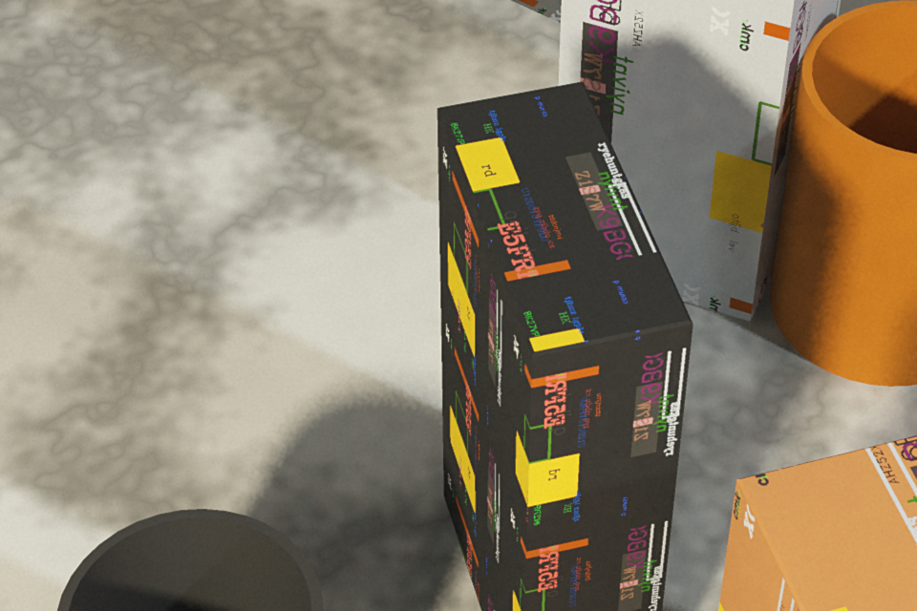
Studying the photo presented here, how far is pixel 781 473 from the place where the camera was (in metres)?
0.516

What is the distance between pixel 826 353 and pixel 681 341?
211mm

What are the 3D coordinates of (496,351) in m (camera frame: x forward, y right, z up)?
(0.557, 0.010, -0.012)

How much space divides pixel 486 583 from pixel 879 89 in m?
0.216

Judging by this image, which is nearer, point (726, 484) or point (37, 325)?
point (726, 484)

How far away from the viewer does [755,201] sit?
0.703 metres

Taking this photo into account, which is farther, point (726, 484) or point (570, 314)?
point (726, 484)

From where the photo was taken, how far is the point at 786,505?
0.510m

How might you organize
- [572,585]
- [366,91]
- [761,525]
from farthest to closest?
[366,91] > [572,585] > [761,525]

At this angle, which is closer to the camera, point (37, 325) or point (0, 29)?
point (37, 325)

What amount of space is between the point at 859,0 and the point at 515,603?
1.448m

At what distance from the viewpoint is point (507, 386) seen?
0.551 metres

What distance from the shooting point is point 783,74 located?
2.171 feet

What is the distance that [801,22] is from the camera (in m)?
0.664

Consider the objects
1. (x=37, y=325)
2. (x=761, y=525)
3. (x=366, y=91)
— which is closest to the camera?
(x=761, y=525)

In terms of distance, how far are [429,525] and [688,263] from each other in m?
0.129

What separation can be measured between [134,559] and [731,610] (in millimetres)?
161

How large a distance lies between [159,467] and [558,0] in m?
1.317

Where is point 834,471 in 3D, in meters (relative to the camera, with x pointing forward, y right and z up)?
(0.516, 0.088, -0.039)

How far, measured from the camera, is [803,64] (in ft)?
2.229

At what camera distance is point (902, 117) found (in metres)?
0.733

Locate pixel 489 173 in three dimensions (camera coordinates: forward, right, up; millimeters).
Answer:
(555, 8, 33)

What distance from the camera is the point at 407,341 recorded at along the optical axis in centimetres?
73.9
